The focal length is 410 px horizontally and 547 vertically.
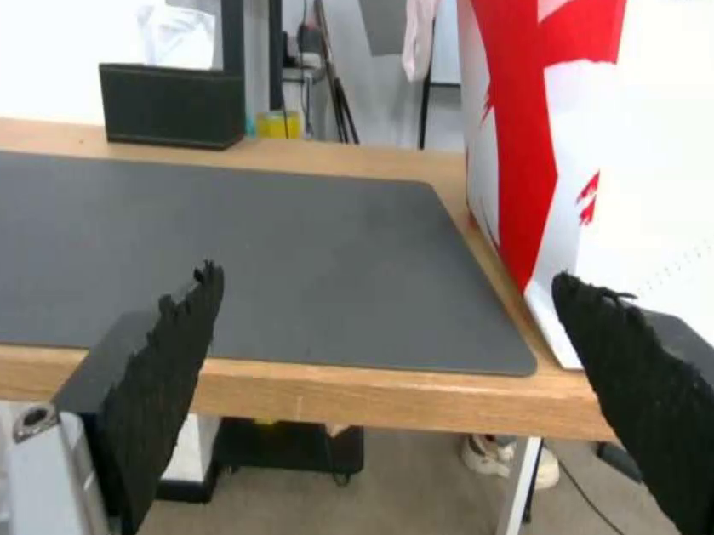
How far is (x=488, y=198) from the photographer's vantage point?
1.052 ft

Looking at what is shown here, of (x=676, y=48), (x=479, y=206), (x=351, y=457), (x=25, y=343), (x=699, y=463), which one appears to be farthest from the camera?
(x=351, y=457)

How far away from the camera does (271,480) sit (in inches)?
48.04

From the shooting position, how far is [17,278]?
303 millimetres

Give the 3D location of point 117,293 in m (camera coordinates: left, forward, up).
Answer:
(0.170, 0.291, -0.014)

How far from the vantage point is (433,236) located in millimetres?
412

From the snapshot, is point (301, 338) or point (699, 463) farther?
point (301, 338)

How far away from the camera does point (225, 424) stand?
130.1cm

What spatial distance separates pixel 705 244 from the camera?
0.692 ft

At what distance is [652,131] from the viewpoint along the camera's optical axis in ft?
0.667

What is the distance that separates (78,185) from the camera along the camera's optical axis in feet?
1.586

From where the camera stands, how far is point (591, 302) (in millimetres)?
110

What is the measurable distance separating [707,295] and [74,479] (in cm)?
27.5

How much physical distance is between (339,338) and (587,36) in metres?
0.180

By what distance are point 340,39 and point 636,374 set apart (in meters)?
2.965

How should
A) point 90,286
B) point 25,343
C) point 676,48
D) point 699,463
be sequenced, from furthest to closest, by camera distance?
point 90,286, point 25,343, point 676,48, point 699,463

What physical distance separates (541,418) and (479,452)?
110.3 centimetres

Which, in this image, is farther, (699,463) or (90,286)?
(90,286)

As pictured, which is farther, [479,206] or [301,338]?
[479,206]

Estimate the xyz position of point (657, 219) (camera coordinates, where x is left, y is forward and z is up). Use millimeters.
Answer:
(-154, 212, 18)

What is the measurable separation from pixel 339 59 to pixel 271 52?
1539mm

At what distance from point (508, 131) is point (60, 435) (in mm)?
265

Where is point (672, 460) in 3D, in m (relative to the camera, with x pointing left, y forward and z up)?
(-0.066, 0.085, -0.030)
